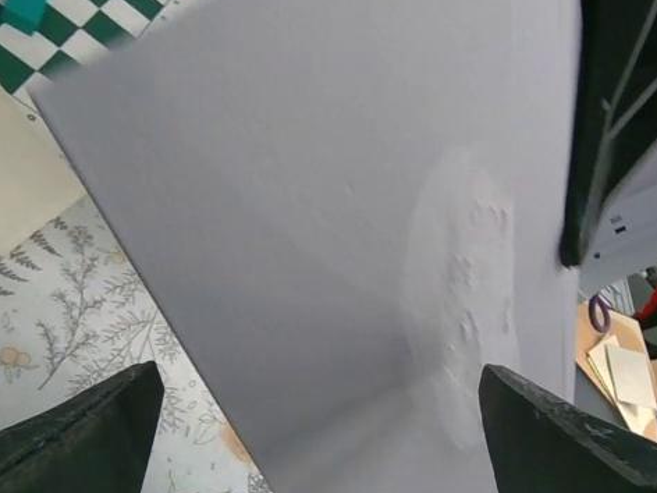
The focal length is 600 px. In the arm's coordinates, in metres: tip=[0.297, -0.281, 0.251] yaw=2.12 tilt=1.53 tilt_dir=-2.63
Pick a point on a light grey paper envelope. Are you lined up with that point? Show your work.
Light grey paper envelope: at (315, 142)
Where the gripper would land if it went straight down: (315, 378)
Error right in the picture: about -0.036 m
Error up in the picture: about 0.017 m
Picture right, in the arm's axes = (cos(yaw), sin(yaw)) = (cos(2.12), sin(2.12)) = (-0.522, 0.853)
Picture up, in the arm's axes = (-sin(yaw), cos(yaw)) = (-0.853, -0.522)
Move = error right * picture right + error up * picture up = -0.036 * (-0.522, 0.853) + 0.017 * (-0.853, -0.522) = (0.004, -0.040) m
Goal = tip + move = (0.297, -0.281) + (0.004, -0.040) = (0.301, -0.321) m
Length of the move = sqrt(0.004^2 + (-0.040)^2) = 0.040 m
Lined up (within 0.02 m)? 0.040 >= 0.02, so no
